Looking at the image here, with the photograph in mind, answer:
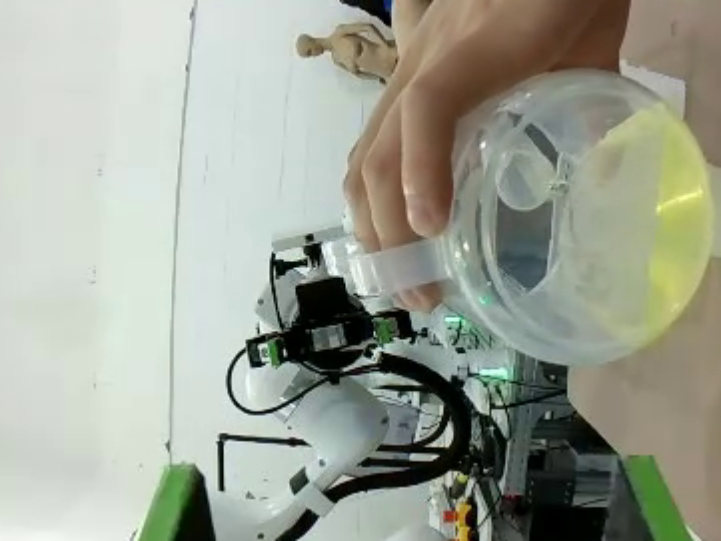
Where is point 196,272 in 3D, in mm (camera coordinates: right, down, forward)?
(-1104, 13, 4788)

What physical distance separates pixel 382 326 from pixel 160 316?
4.38 metres

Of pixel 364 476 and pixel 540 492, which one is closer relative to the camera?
pixel 364 476

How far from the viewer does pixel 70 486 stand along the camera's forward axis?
15.618 feet

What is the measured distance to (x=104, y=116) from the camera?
459.9 cm

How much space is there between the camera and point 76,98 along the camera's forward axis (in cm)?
456.8

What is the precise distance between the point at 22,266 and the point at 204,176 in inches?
56.48

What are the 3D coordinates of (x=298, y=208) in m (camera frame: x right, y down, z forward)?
(-0.415, -0.415, 4.820)

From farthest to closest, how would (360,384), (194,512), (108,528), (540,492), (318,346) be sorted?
(108,528)
(540,492)
(360,384)
(318,346)
(194,512)

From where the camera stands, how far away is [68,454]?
189.59 inches

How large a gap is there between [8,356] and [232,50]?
103.97 inches

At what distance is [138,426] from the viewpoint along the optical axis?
4.86m

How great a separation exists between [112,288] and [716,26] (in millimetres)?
4607

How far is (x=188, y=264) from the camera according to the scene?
477.4 cm

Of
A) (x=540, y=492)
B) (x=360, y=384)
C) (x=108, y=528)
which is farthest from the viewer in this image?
(x=108, y=528)

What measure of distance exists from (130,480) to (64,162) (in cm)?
227.8

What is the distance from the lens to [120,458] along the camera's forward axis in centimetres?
486.7

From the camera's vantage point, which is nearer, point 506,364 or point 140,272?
point 506,364

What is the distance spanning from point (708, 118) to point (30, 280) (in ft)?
15.80

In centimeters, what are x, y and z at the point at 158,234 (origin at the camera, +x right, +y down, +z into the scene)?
(-135.5, -24.2, 472.7)

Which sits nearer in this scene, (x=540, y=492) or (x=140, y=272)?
(x=540, y=492)

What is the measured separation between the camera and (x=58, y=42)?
451.3 centimetres

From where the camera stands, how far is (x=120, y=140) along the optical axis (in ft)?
15.19
